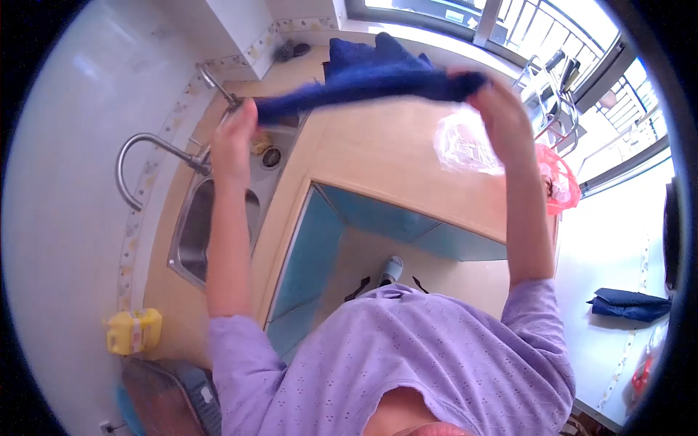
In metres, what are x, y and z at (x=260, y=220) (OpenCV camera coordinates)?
(-0.229, -0.031, 0.607)

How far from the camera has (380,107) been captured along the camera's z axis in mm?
618

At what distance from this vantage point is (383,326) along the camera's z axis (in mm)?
262

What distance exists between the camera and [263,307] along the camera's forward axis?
0.576m

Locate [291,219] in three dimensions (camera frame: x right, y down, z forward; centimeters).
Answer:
(-13.1, -3.2, 58.3)

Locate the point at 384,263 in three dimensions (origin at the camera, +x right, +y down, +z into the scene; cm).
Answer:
(24.3, 17.4, 122.4)

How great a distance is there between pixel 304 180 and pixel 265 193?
0.124 m

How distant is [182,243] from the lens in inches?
25.91

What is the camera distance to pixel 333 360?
0.231 m

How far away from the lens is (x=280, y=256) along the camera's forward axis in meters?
0.578

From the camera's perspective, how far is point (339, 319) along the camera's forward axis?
12.01 inches

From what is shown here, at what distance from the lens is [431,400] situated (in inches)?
5.63

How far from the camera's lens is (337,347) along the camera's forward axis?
250 millimetres
